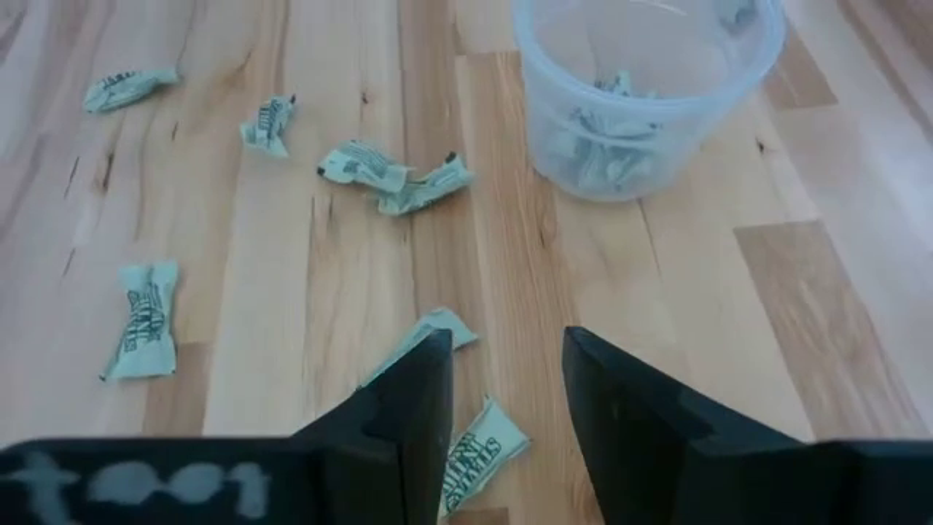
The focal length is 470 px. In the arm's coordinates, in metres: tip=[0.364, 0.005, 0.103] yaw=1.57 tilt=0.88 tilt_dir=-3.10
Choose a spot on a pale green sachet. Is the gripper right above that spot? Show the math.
Pale green sachet: at (143, 358)
Where the gripper would land: (506, 436)
Offset right in the image ≈ -0.167 m
Offset up in the image ≈ 0.034 m
Image right, in the arm's axes = (cos(yaw), sin(yaw)) = (cos(1.57), sin(1.57)) = (0.001, 1.000)
Image up, in the arm's axes = (-sin(yaw), cos(yaw)) = (-1.000, 0.001)
Move = offset right × image right + offset up × image up = -0.167 × (0.001, 1.000) + 0.034 × (-1.000, 0.001) = (-0.034, -0.167) m
New position = tip + move = (0.364, 0.005) + (-0.034, -0.167) = (0.330, -0.162) m
Length of the move = √((-0.034)² + (-0.167)²) = 0.170 m
Lined up (within 0.02 m)? 0.170 ≥ 0.02, so no
